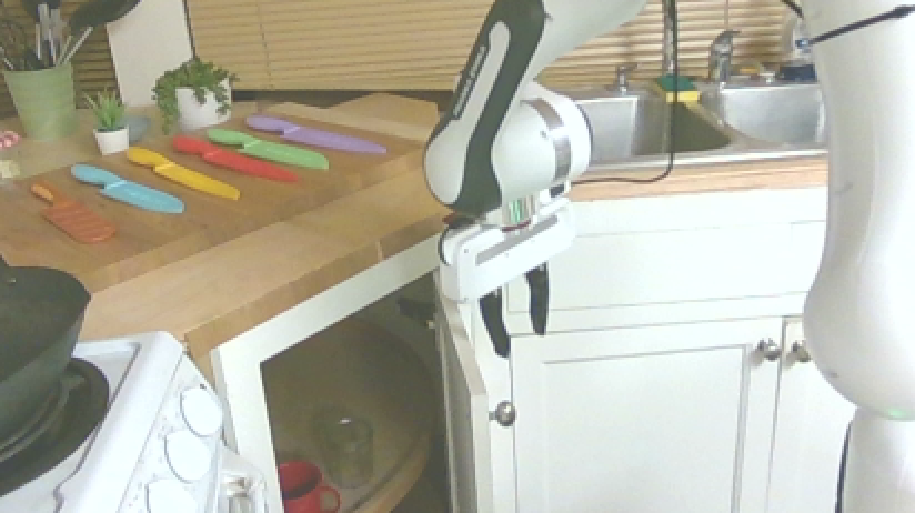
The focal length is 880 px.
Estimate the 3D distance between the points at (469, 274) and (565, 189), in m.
0.16
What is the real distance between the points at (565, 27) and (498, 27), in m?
0.06
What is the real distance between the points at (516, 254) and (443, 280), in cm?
9.7
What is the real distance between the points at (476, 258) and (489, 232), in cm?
3.4
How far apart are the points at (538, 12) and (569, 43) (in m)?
0.04
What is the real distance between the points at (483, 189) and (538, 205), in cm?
18.2
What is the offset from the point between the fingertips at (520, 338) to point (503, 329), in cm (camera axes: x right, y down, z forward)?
-2.5, -1.6, -4.0
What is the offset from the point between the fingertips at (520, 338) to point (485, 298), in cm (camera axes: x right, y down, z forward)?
-4.8, -5.6, -6.5
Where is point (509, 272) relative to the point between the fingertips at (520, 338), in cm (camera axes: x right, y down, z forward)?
-1.9, -8.7, -6.0
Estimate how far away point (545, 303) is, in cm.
109.5
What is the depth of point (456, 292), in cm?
98.9
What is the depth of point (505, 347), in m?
1.06
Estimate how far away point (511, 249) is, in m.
1.03
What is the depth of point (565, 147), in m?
0.89
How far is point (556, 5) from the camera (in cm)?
73.2
